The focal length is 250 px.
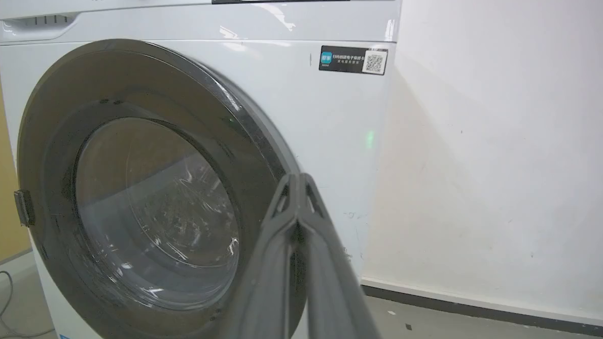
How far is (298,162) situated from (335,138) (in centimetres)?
5.3

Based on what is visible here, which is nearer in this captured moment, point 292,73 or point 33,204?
point 292,73

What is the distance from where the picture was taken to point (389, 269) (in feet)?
2.83

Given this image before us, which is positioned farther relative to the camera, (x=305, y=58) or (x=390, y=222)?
(x=390, y=222)

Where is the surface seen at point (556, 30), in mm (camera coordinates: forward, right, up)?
(602, 647, 354)

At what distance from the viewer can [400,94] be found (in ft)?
2.35

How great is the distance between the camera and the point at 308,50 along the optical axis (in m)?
0.27

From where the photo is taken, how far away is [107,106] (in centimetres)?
31.2

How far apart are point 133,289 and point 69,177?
0.704 feet

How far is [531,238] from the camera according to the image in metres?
0.76

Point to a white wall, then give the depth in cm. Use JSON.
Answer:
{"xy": [502, 139], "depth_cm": 70.1}

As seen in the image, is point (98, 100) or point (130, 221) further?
point (130, 221)

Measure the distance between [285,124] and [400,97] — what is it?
548 millimetres

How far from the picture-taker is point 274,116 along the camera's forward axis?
29.0 cm

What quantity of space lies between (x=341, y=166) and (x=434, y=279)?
78.1 cm

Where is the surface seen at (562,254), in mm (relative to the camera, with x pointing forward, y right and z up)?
(752, 812, -266)

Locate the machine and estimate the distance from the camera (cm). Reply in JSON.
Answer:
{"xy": [325, 118], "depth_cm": 27.8}

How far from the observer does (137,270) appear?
1.411 ft

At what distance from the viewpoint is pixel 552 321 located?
801 millimetres

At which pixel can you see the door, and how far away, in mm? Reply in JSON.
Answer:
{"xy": [51, 139], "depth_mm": 340}
